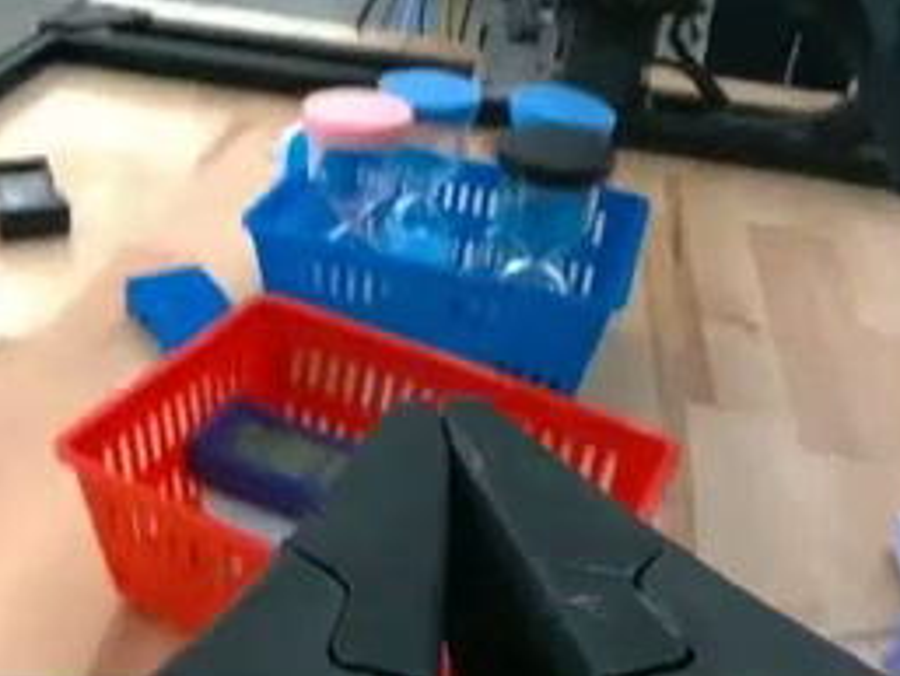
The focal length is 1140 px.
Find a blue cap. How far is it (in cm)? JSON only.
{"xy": [439, 92], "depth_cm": 47.5}
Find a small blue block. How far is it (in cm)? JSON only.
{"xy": [173, 299], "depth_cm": 47.7}
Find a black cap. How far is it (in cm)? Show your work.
Location: (548, 152)
Edge pixels: (499, 157), (611, 157)
Size in pixels = 611 - 499 = 112 px
True size ≈ 4.2 cm
Depth = focal length × true size / size in pixels = 1140 × 4.2 / 112 = 42.8 cm
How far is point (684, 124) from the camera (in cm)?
70.6
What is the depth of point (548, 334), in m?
0.430
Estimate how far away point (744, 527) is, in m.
0.397
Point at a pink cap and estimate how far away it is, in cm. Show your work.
Location: (351, 117)
Edge pixels: (302, 117), (411, 117)
Size in pixels = 411 - 302 = 109 px
True size ≈ 4.3 cm
Depth = focal length × true size / size in pixels = 1140 × 4.3 / 109 = 45.0 cm
